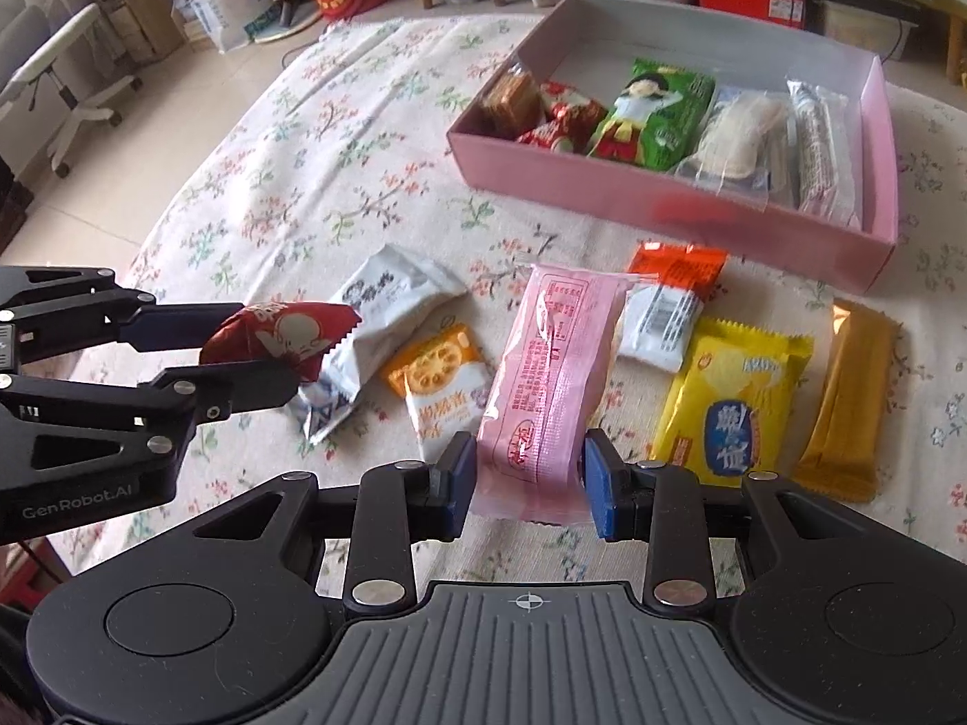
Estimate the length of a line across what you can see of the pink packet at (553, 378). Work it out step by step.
Physical size ≈ 7.5 cm
Opposite edges: (525, 519), (576, 269)
Apparent size = √((576 − 525)² + (519 − 269)²) = 255 px
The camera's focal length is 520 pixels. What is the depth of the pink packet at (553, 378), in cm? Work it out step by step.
Distance = focal length × physical size ÷ apparent size = 520 × 7.5 ÷ 255 = 15.3 cm
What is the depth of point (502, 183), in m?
0.297
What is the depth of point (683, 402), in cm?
20.7
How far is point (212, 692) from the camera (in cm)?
3.4
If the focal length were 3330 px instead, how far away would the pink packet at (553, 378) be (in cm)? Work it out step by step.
Distance = focal length × physical size ÷ apparent size = 3330 × 7.5 ÷ 255 = 97.9 cm
